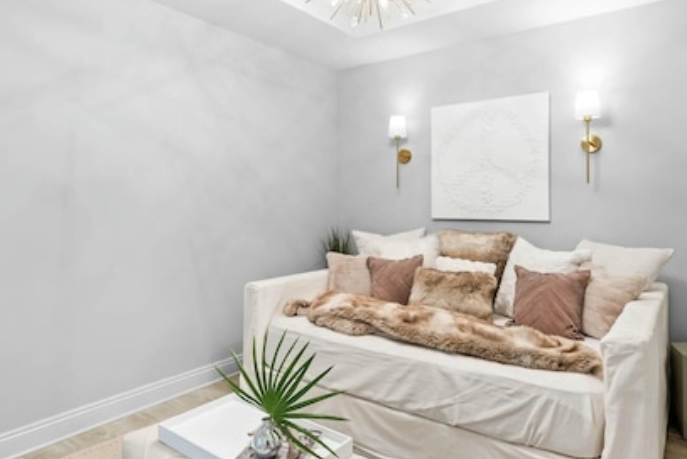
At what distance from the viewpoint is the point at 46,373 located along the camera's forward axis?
2.48 meters

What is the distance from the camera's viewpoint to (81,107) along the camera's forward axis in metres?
2.54

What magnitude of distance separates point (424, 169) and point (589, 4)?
59.4 inches

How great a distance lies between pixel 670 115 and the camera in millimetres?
2687

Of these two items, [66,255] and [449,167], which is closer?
[66,255]

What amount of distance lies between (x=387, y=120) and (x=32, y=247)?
2552mm

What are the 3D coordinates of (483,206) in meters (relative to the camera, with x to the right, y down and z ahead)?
(0.98, -0.17, 3.37)

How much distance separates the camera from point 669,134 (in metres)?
2.70

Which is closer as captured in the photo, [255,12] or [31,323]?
[31,323]

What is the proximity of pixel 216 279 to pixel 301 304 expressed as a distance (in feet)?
2.35

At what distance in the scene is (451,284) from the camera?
2.68 meters

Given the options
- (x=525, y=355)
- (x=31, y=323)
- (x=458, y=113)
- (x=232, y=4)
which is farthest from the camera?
(x=458, y=113)

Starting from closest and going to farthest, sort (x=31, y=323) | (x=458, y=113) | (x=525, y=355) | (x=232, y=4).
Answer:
(x=525, y=355) < (x=31, y=323) < (x=232, y=4) < (x=458, y=113)

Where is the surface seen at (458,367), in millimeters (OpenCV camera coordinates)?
(477, 562, 2044)

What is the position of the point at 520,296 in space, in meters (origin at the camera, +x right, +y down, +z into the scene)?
(0.91, 0.33, 2.50)

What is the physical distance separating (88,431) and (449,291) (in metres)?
2.02

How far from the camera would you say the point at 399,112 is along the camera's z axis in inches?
150

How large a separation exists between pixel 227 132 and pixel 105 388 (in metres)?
1.69

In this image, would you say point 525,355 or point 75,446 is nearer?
point 525,355

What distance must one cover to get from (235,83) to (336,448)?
2567mm

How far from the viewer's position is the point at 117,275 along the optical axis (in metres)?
2.75

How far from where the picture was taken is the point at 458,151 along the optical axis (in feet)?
11.4

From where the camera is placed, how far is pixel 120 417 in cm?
277
